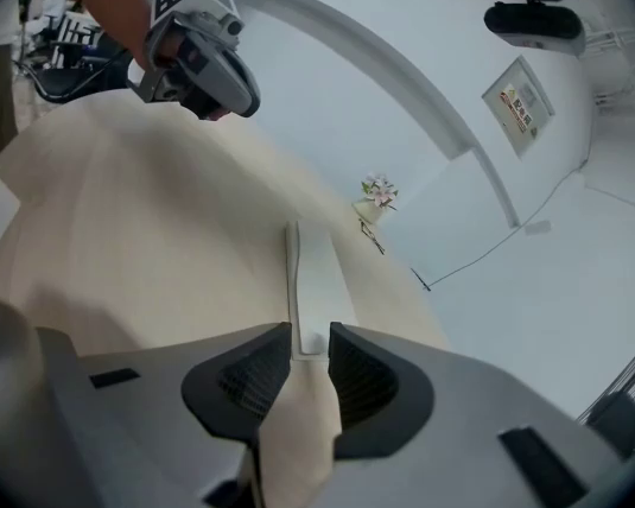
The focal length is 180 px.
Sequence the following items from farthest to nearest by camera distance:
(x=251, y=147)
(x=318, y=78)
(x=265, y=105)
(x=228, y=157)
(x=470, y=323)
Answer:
(x=470, y=323) → (x=265, y=105) → (x=318, y=78) → (x=251, y=147) → (x=228, y=157)

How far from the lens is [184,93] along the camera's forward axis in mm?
123

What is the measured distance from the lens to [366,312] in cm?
25.1

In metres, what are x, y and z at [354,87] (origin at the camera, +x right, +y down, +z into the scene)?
(0.225, -0.970, 0.793)

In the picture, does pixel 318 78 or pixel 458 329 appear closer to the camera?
pixel 318 78

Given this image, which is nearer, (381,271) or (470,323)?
(381,271)

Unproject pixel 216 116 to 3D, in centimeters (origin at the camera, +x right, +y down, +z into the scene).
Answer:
(-11.8, -15.8, 15.8)

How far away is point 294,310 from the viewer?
0.499ft

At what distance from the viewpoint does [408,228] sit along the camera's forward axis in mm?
1115

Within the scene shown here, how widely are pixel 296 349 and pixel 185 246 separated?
0.122 meters

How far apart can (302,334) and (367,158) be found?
3.699ft

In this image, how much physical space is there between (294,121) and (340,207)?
797 millimetres

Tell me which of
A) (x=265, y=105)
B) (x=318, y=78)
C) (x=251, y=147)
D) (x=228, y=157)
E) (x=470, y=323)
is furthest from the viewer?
(x=470, y=323)

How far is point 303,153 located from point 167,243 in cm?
112.1

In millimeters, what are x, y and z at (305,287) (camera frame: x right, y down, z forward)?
(-11, 31, 162)

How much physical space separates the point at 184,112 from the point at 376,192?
60.2 cm

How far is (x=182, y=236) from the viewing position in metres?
0.127

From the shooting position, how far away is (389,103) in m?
0.814

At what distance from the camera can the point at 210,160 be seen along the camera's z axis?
0.725 ft

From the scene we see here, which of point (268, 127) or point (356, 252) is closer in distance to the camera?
point (356, 252)

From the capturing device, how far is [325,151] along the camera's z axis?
3.332 ft

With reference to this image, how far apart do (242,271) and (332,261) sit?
0.317ft

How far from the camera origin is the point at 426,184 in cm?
101.3
